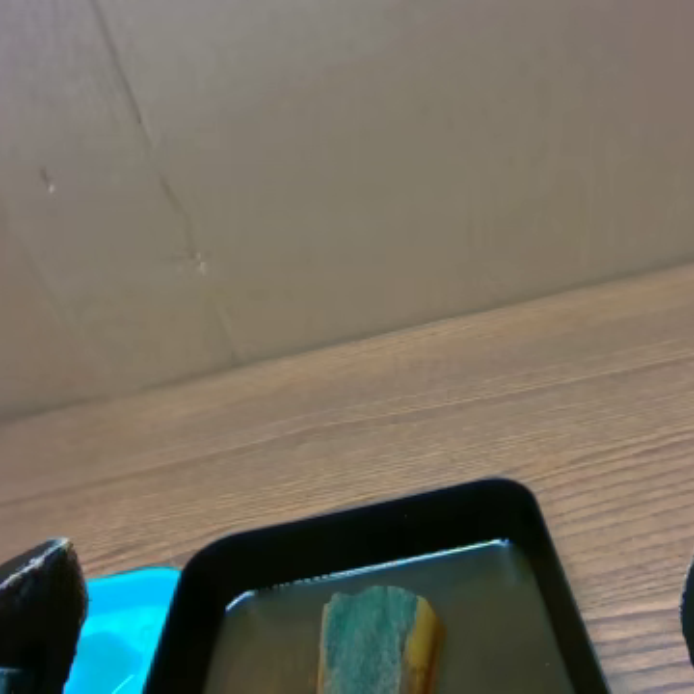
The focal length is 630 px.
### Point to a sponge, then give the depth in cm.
(374, 642), 27.0 centimeters

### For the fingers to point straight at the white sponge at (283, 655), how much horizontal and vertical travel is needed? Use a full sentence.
This photo doesn't show any white sponge.

